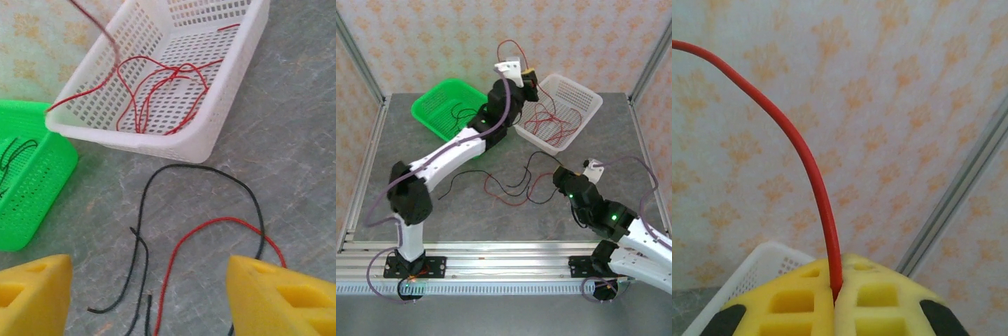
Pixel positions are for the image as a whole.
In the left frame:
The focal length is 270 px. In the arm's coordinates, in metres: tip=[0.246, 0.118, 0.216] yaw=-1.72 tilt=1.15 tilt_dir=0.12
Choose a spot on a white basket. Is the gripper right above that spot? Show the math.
White basket: at (132, 140)
Spot straight below the gripper: (269, 323)
Offset right in the picture ≈ -0.077 m
Offset up in the picture ≈ 0.162 m
Picture right, in the arm's axes = (cos(yaw), sin(yaw)) = (cos(-1.72), sin(-1.72)) = (-0.149, -0.989)
Picture up, in the arm's axes = (-sin(yaw), cos(yaw)) = (0.989, -0.149)
Move = offset right · picture right + offset up · picture up = -0.077 · (-0.149, -0.989) + 0.162 · (0.989, -0.149) = (0.172, 0.052) m
Target = tip + move = (0.246, 0.118) + (0.172, 0.052) = (0.418, 0.170) m
Distance to move = √(0.172² + 0.052²) = 0.180 m
Lined up (within 0.02 m)? 0.180 ≥ 0.02, so no
